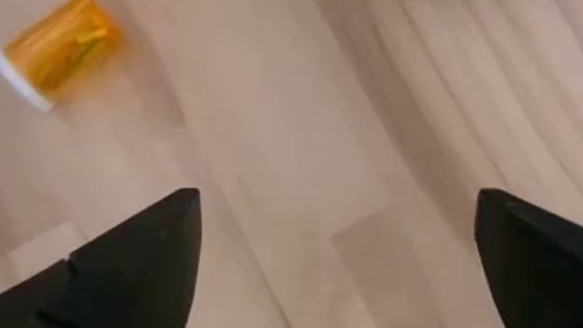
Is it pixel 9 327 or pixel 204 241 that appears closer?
pixel 9 327

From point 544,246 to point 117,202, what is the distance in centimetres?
30.6

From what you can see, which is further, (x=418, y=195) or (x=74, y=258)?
(x=418, y=195)

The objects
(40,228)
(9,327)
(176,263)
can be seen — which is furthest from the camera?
(40,228)

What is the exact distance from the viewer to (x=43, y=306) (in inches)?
2.48

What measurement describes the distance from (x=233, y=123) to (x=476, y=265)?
17.8cm

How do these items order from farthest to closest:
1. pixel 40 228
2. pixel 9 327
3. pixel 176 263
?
pixel 40 228
pixel 176 263
pixel 9 327

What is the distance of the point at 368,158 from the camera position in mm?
358

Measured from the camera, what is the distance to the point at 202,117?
0.357 metres

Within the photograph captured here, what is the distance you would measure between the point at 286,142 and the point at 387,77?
7.9 cm

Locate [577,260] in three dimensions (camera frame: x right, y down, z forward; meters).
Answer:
(0.039, 0.013, 0.077)

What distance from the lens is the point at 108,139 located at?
354 millimetres

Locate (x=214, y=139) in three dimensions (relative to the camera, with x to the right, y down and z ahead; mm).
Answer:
(-49, -16, 356)

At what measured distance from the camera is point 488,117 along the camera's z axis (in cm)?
36.2

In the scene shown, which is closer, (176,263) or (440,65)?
(176,263)

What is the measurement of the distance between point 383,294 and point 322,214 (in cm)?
6.3

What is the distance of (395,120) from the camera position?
36.0 centimetres

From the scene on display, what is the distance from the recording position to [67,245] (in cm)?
35.0

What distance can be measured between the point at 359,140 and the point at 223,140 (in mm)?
88

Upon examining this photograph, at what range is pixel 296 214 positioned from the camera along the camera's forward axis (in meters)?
0.355

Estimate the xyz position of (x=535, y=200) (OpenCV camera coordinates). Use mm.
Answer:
(158, 23, 360)

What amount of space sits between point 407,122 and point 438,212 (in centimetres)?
6.1

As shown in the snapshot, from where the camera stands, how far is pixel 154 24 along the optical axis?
0.359 metres
